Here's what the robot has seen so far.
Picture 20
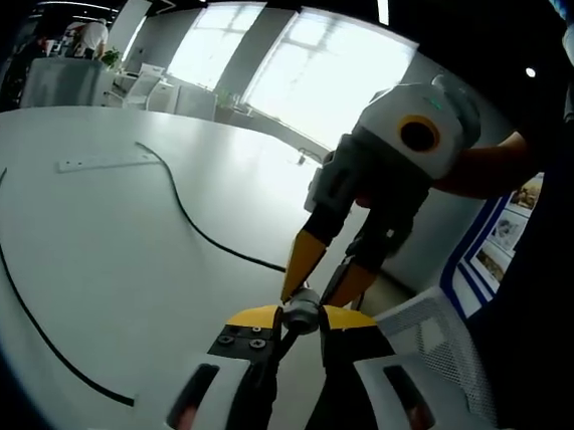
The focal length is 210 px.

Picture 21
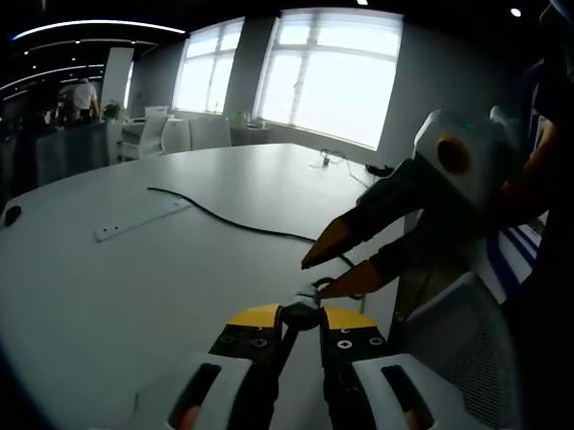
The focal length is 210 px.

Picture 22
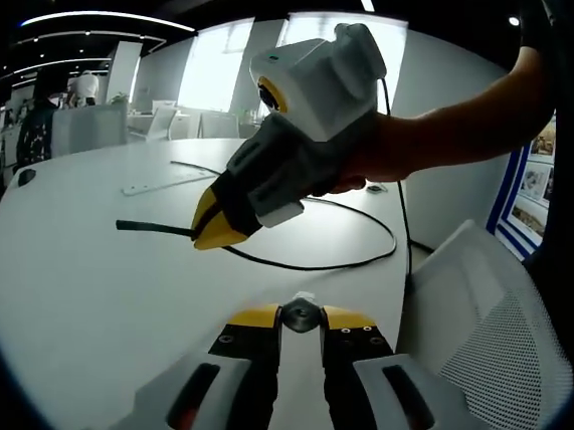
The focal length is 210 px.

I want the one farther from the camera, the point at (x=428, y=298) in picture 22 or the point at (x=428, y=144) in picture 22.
Looking at the point at (x=428, y=298) in picture 22 and the point at (x=428, y=144) in picture 22, the one further back is the point at (x=428, y=298) in picture 22.

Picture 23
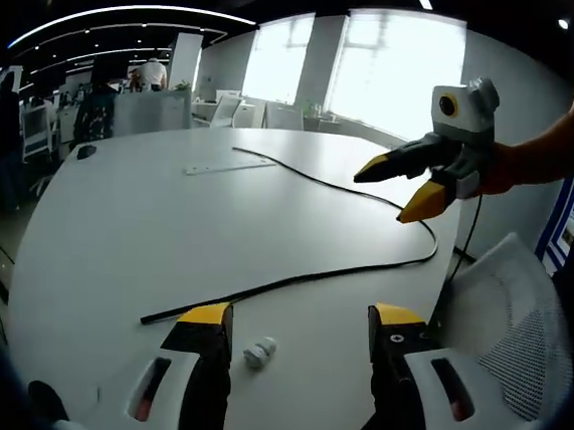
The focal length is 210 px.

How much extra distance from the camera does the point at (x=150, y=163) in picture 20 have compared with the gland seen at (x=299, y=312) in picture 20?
The distance from the camera to the point at (x=150, y=163) in picture 20 minus the distance to the gland seen at (x=299, y=312) in picture 20 comes out to 345 millimetres.

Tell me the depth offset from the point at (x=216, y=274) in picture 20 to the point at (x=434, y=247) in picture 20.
The distance from the camera to the point at (x=434, y=247) in picture 20 exceeds that to the point at (x=216, y=274) in picture 20 by 1647 millimetres.

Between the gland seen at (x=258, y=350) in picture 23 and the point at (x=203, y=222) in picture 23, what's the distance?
As the crow flies, the gland seen at (x=258, y=350) in picture 23 to the point at (x=203, y=222) in picture 23 is 237 millimetres.

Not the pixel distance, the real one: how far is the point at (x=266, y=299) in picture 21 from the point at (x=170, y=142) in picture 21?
As the crow flies, the point at (x=266, y=299) in picture 21 to the point at (x=170, y=142) in picture 21 is 3562 millimetres.

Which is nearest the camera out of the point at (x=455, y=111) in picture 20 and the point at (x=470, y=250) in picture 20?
From the camera's viewpoint, the closer of the point at (x=455, y=111) in picture 20 and the point at (x=470, y=250) in picture 20 is the point at (x=455, y=111) in picture 20.

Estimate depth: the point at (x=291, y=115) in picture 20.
Along the camera's viewing axis, the point at (x=291, y=115) in picture 20 is 2590 millimetres out.

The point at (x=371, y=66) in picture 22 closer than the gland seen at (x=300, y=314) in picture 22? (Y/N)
Y

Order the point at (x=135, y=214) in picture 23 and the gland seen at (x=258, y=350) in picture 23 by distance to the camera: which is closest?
Of the point at (x=135, y=214) in picture 23 and the gland seen at (x=258, y=350) in picture 23, the camera is closer to the gland seen at (x=258, y=350) in picture 23.

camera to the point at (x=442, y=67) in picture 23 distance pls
The point at (x=442, y=67) in picture 23 sits 1520 millimetres from the camera.

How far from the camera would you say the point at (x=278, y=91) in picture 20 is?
The point at (x=278, y=91) in picture 20 appears at a camera distance of 2593 millimetres.

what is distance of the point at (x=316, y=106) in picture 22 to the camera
Seen from the camera, the point at (x=316, y=106) in picture 22 lies at a depth of 101 millimetres.

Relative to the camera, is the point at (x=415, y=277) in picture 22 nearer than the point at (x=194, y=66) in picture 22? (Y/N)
Y

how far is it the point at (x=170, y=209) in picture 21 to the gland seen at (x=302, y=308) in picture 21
Measured in 3D, the distance from the point at (x=170, y=209) in picture 21 to the gland seen at (x=302, y=308) in picture 21 is 542 millimetres.

